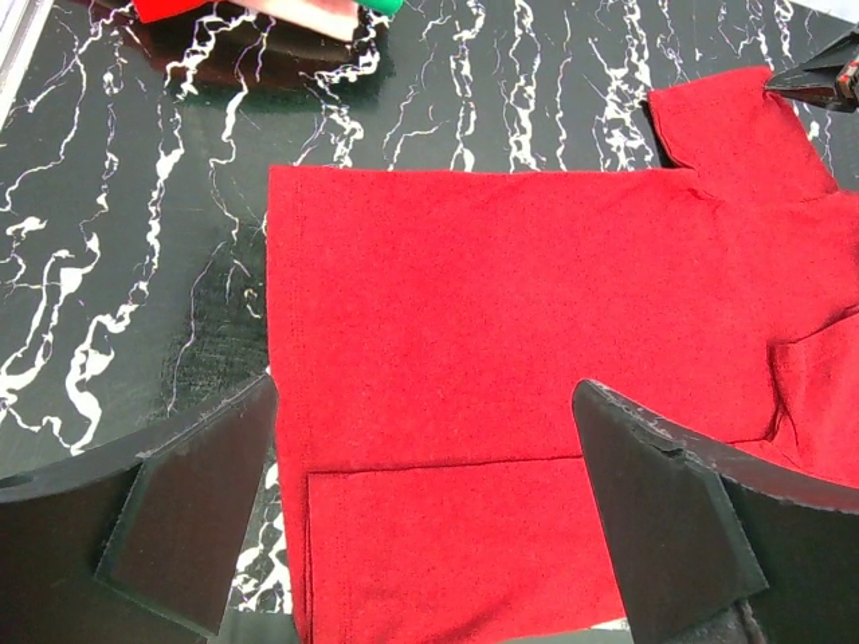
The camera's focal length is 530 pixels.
Prompt: the depth at the red cloth @ (446, 305), in m? Round it.
Response: 0.41 meters.

Prompt: To grab the red cloth @ (446, 305), do I steer left or right?
Response: That's right.

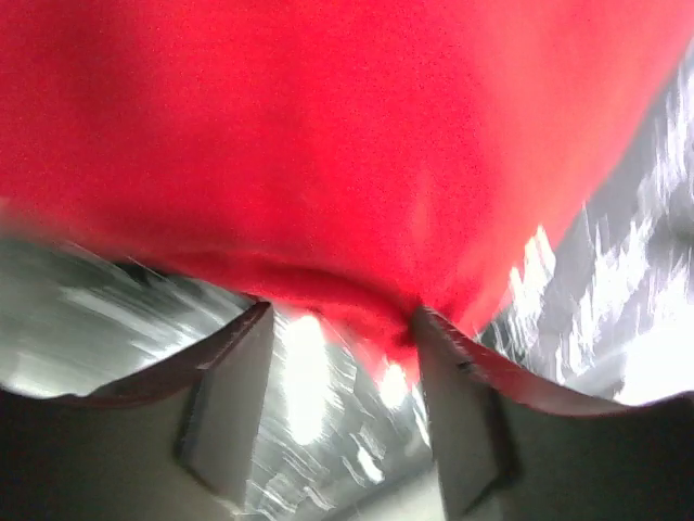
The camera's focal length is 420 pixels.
Prompt: the depth at the red cloth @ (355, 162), in m? Round it.
Response: 0.15 meters.

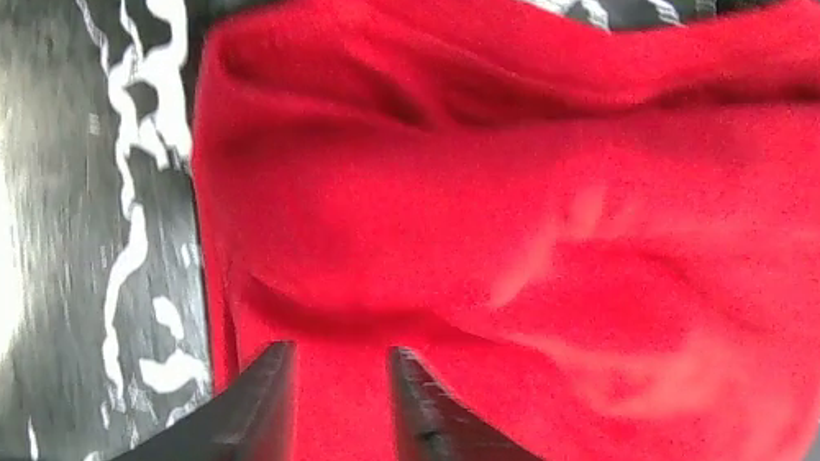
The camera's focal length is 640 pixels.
Prompt: the depth at the red cloth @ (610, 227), in m? Round it.
Response: 0.21 meters.

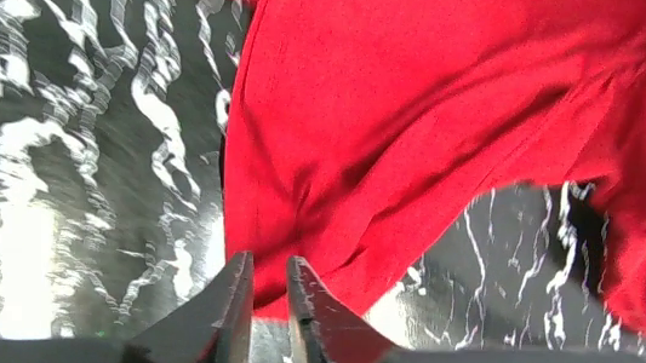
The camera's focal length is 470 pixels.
Prompt: the depth at the red cloth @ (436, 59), in m? Round it.
Response: 0.36 meters.

